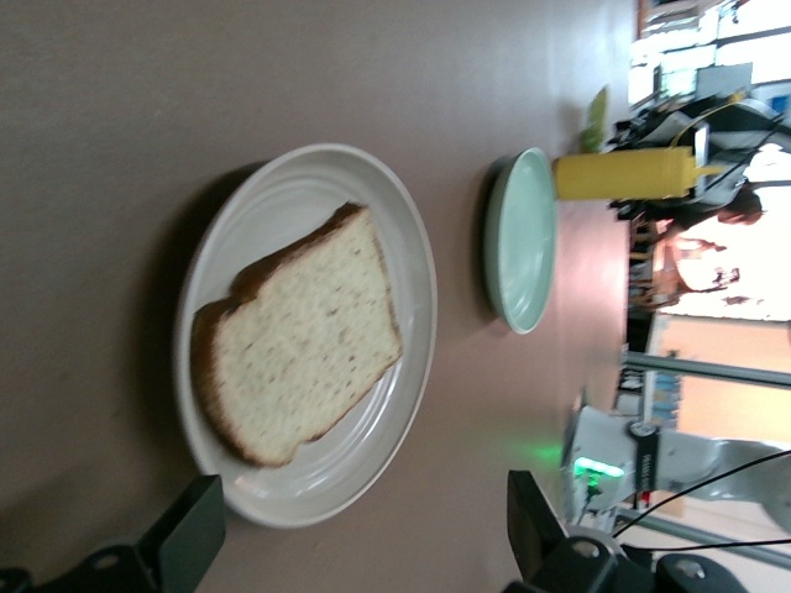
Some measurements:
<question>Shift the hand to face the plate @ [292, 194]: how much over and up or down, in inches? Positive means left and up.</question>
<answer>[+1.7, +4.3]</answer>
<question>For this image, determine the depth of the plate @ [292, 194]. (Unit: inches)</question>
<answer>9.3</answer>
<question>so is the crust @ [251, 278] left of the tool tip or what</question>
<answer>yes</answer>
